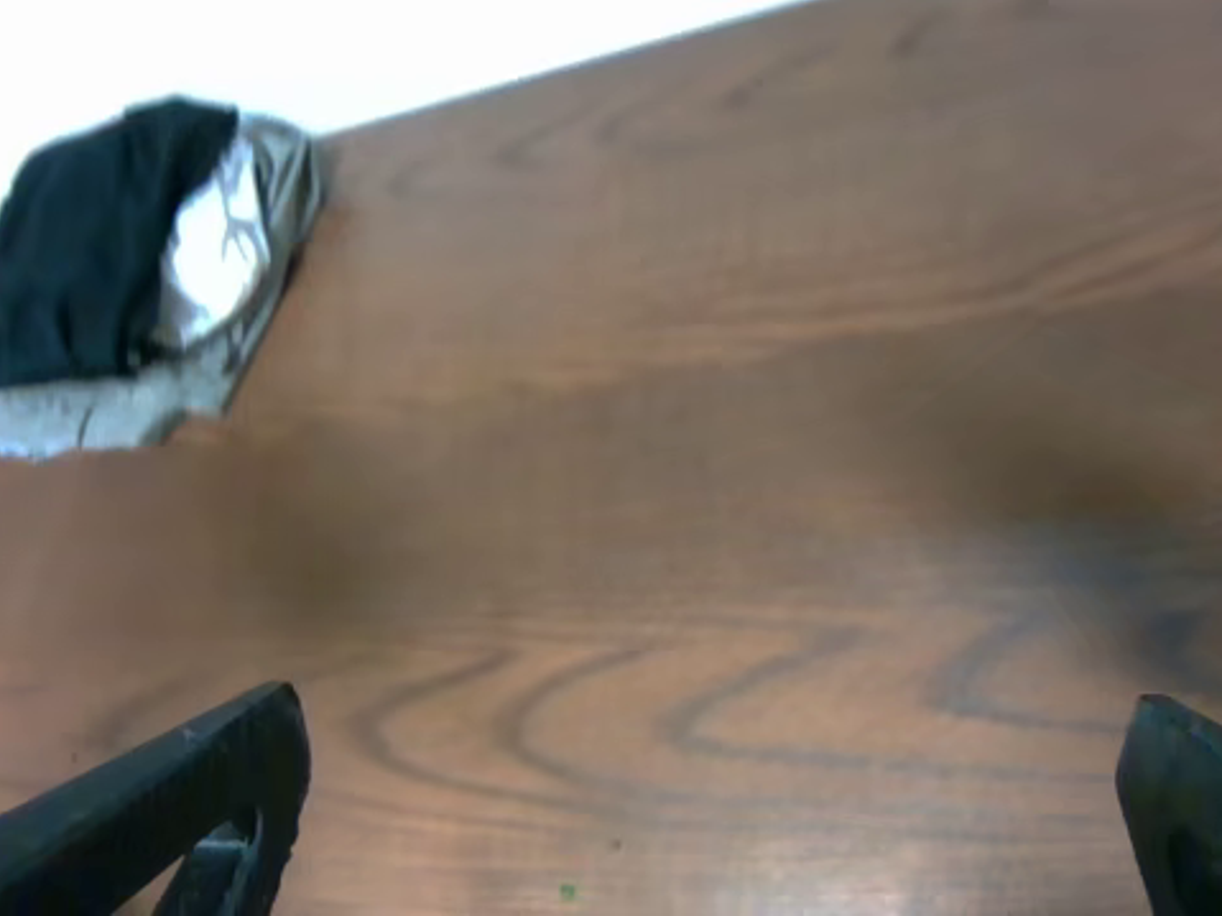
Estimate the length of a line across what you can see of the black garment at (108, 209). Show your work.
Actual span ≈ 26.9 cm
Edge pixels: (14, 384), (168, 99)
Apparent span = sqrt((168 - 14)^2 + (384 - 99)^2) = 324 px
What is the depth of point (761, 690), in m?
0.422
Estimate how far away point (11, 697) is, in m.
0.581
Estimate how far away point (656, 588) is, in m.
0.467
